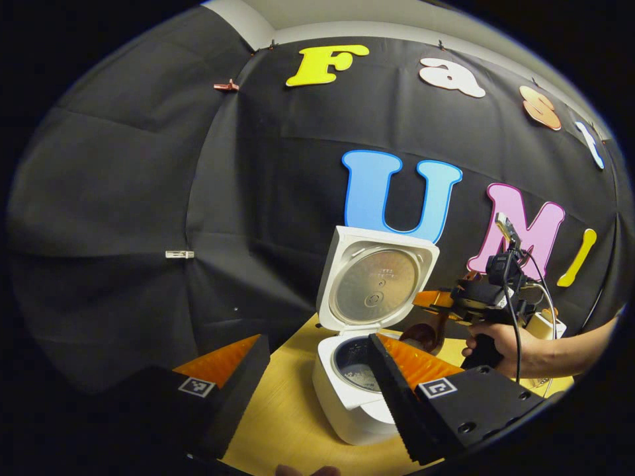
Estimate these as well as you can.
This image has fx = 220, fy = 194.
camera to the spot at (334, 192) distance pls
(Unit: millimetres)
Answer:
Its depth is about 603 millimetres.
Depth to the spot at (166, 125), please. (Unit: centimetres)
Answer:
Looks like 43.9 centimetres.
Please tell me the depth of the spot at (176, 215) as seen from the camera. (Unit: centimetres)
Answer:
It's roughly 57.3 centimetres from the lens.
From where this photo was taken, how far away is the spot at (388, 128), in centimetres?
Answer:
It's 51.2 centimetres away.
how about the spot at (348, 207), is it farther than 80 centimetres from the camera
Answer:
no
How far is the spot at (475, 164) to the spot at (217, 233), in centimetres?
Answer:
86.4 centimetres or so.
